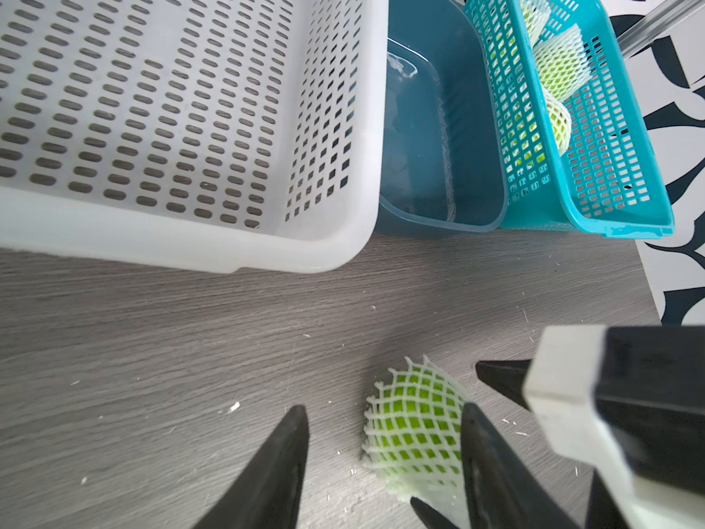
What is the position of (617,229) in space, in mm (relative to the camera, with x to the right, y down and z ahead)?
(266, -33, 272)

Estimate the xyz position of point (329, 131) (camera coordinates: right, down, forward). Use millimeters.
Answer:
(-14, -82, 193)

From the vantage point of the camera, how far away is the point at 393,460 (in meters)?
0.184

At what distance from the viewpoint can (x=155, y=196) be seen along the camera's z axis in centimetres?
20.4

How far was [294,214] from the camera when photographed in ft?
0.692

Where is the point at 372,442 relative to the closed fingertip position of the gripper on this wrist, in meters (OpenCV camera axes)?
(0.006, 0.066, 0.108)

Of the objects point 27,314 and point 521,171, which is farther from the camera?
point 521,171

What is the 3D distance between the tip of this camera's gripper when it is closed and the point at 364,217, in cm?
8.7

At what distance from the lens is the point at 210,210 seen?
0.215 m

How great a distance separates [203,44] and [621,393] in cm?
31.4

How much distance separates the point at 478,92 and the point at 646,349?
0.300 metres

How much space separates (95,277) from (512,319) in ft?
1.202

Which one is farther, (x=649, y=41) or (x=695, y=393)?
(x=649, y=41)

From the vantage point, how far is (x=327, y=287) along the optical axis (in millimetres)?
244

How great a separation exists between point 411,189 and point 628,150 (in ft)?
1.122

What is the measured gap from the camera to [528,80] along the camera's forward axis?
268 mm

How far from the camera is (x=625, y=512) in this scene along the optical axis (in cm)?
8.2

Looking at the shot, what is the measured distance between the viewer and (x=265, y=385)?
21.1cm

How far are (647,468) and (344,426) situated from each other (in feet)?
0.610

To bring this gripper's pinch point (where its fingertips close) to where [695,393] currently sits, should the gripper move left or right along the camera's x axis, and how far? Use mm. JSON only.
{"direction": "right", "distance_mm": 72}

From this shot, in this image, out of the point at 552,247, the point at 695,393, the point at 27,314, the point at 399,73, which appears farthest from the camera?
the point at 552,247

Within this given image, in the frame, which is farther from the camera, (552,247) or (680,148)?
(680,148)

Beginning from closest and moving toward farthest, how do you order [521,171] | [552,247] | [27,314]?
1. [27,314]
2. [521,171]
3. [552,247]

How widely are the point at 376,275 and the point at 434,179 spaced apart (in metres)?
0.127

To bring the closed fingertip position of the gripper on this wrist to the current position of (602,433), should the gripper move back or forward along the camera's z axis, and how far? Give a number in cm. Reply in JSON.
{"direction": "back", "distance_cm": 2.3}

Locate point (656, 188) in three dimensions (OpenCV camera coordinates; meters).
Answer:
(0.400, -0.093, 0.350)

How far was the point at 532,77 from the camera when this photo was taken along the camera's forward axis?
0.260 metres
